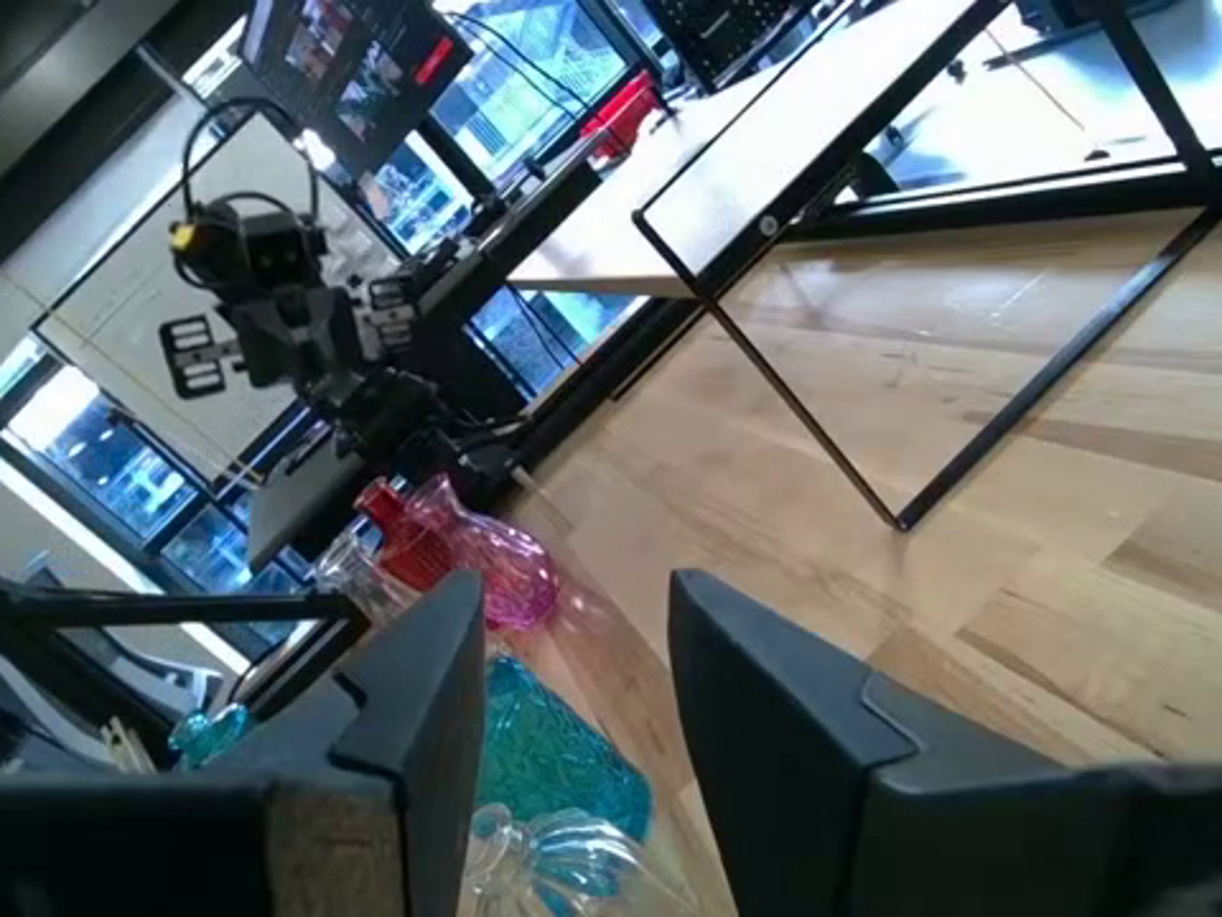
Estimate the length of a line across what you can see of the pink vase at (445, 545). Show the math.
Real size ≈ 14.9 cm
Opposite edges: (367, 490), (546, 615)
Apparent size = √((546 − 367)² + (615 − 490)²) = 218 px
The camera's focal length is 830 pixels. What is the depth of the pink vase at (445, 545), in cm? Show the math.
Depth = focal length × real size ÷ apparent size = 830 × 14.9 ÷ 218 = 56.7 cm
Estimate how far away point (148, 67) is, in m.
3.292
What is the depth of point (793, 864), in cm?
7.3
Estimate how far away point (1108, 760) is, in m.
0.231
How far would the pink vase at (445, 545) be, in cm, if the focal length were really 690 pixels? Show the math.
Depth = focal length × real size ÷ apparent size = 690 × 14.9 ÷ 218 = 47.2 cm
